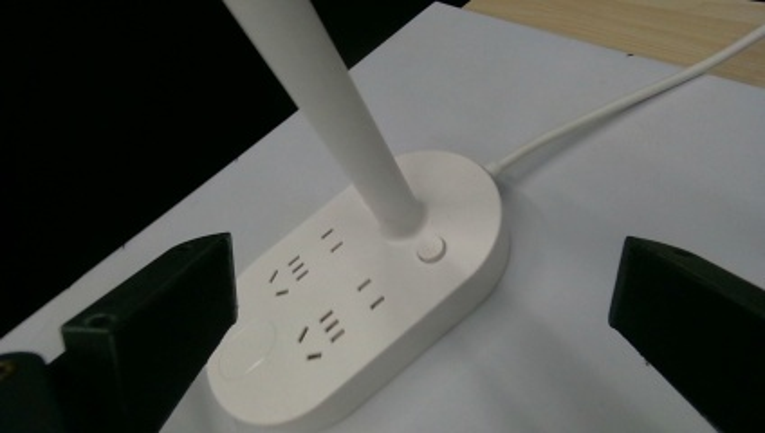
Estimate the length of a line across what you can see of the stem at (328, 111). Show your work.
True span ≈ 2.1 cm
Edges: (311, 123), (358, 90)
Apparent span = √((358 - 311)² + (123 - 90)²) = 57 px
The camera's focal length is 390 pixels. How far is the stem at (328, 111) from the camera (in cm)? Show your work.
Distance from the camera = focal length × true span / apparent span = 390 × 2.1 / 57 = 14.4 cm
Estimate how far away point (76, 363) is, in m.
0.057
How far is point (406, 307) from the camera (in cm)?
18.1
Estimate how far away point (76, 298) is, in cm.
33.9
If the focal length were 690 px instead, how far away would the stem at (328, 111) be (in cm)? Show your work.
Distance from the camera = focal length × true span / apparent span = 690 × 2.1 / 57 = 25.4 cm
